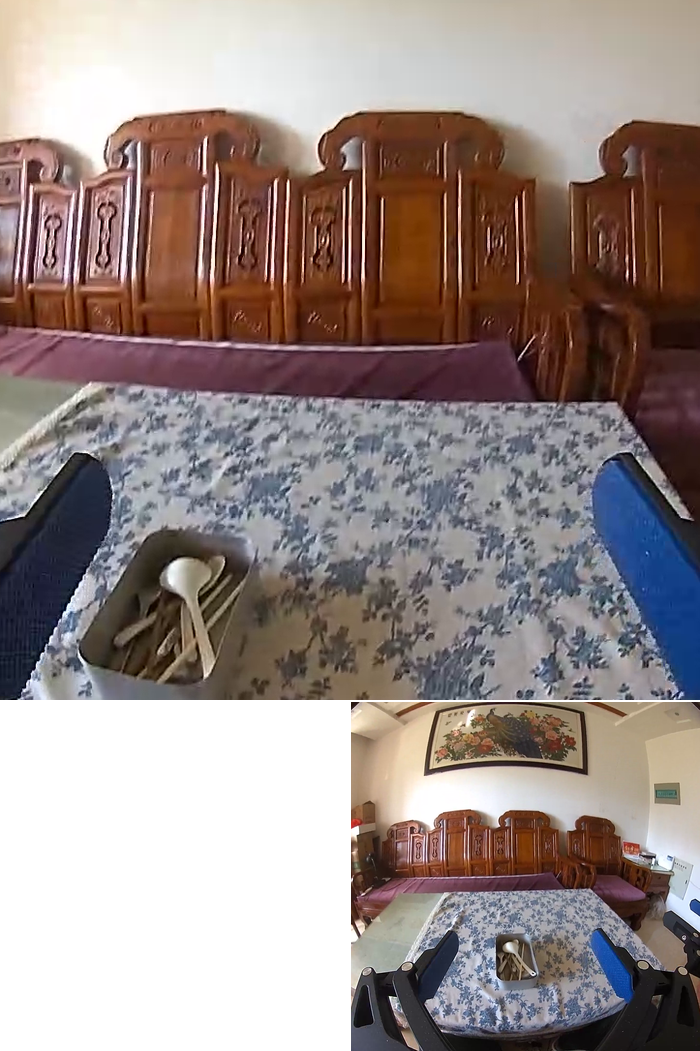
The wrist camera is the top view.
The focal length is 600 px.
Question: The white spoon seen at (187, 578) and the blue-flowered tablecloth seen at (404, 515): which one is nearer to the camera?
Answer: the white spoon

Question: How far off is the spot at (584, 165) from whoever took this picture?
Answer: 1.58 meters

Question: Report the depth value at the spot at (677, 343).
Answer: 1.54 meters

